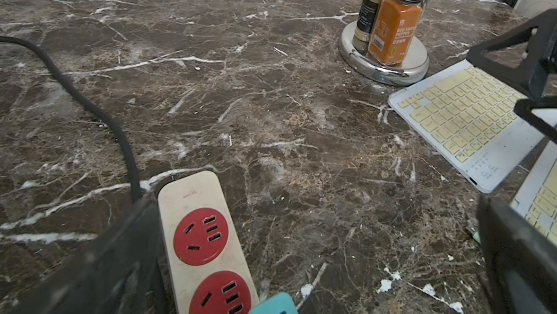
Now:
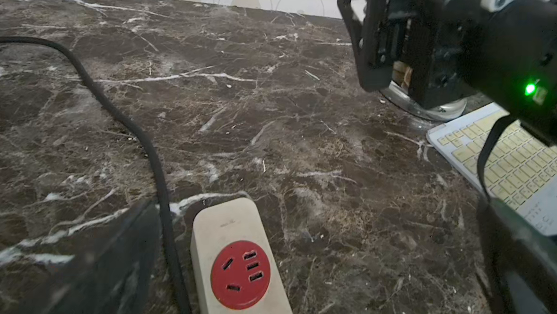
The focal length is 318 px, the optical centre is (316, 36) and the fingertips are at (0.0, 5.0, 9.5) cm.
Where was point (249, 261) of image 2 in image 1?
[208, 225]
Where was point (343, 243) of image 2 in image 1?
[301, 202]
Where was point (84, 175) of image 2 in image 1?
[58, 163]
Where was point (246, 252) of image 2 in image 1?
[206, 217]
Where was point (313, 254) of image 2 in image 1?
[273, 214]
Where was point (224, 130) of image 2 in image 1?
[192, 110]
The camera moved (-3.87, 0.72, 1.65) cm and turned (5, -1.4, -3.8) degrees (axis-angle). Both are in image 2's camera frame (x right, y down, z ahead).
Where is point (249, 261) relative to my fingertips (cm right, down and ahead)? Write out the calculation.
In image 1: (208, 225)
Lens distortion: small
With the camera's turn undone = (208, 225) rotated by (-5, 1.4, 3.8) degrees = (197, 255)
Parallax in x = 197 - 249 = -52 px
Pixels from centre = 197 - 316 = -119 px
Depth = (focal length * move right - pixels from centre * move ahead) / parallax = (318 * (-3.87) - (-119) * 1.65) / (-52) = (-1230.66 - (-196.35)) / (-52) = -1034.31 / (-52) = 19.9 cm
Right of the camera ≈ -4.2 cm
Down from the camera ≈ 13.2 cm
From the fingertips = (right, down, depth) - fingertips = (-4.2, 13.2, 19.9) - (0.0, 5.0, 9.5) = (-4.2, 8.2, 10.4) cm
Between the fingers? no
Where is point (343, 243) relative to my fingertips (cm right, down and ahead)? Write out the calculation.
In image 1: (301, 202)
Lens distortion: small
With the camera's turn undone = (301, 202) rotated by (-5, 1.4, 3.8) degrees = (296, 238)
Parallax in x = 296 - 343 = -47 px
Pixels from centre = 296 - 316 = -20 px
Depth = (focal length * move right - pixels from centre * move ahead) / parallax = (318 * (-3.87) - (-20) * 1.65) / (-47) = (-1230.66 - (-33)) / (-47) = -1197.66 / (-47) = 25.5 cm
Right of the camera ≈ 2.1 cm
Down from the camera ≈ 15.5 cm
From the fingertips = (right, down, depth) - fingertips = (2.1, 15.5, 25.5) - (0.0, 5.0, 9.5) = (2.1, 10.5, 16.0) cm
Between the fingers? no
